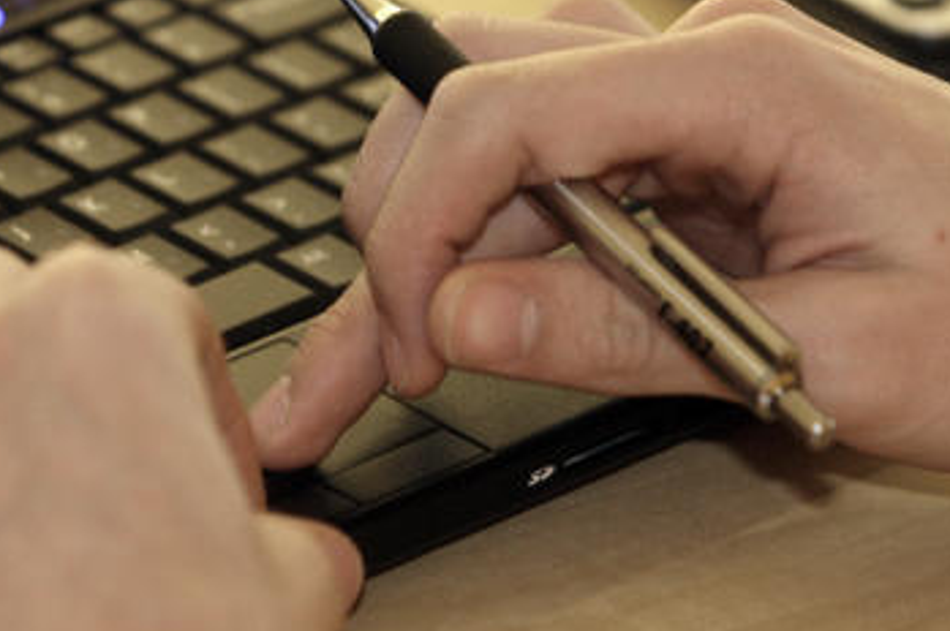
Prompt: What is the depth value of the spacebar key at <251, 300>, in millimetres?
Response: 641 millimetres

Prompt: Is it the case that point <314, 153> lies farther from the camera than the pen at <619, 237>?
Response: yep

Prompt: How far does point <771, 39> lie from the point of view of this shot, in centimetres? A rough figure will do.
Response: 60 centimetres

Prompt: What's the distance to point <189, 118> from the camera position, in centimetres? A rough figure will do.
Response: 70 centimetres

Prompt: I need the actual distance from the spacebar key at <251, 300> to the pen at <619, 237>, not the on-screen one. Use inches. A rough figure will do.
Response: 4 inches

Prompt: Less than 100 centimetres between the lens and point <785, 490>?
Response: yep

